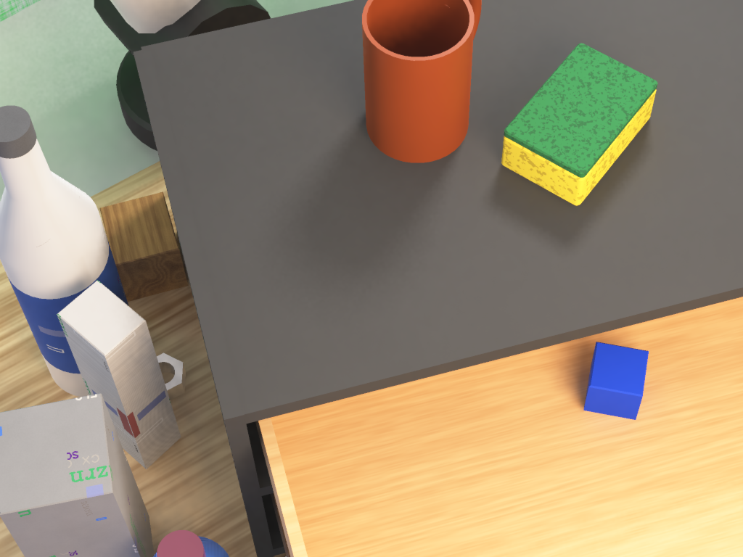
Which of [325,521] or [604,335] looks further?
[604,335]

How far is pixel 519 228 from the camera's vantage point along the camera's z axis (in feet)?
3.074

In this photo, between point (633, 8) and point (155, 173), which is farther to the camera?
point (155, 173)

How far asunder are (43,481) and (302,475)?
17.7cm

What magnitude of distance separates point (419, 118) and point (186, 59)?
197 mm

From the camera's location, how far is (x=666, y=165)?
0.962m

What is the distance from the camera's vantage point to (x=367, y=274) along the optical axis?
92.0 cm

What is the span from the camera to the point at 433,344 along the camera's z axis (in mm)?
891

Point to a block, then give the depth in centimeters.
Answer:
[616,381], 95.3 centimeters

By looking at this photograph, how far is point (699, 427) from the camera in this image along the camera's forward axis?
3.192 ft

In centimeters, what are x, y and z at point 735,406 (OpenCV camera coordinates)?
(25.1, 8.8, 98.1)

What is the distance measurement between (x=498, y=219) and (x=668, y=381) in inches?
6.86

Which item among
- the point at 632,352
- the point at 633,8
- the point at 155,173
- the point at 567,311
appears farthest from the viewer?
the point at 155,173

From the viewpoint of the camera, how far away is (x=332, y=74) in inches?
39.86

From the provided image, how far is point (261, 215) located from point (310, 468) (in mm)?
174

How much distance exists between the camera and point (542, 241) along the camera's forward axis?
3.055ft

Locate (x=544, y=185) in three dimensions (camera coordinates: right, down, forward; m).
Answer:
(0.116, -0.062, 0.949)

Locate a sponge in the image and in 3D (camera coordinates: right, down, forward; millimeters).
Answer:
(578, 123), at (136, -102, 935)

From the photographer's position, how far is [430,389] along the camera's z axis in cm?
99.3
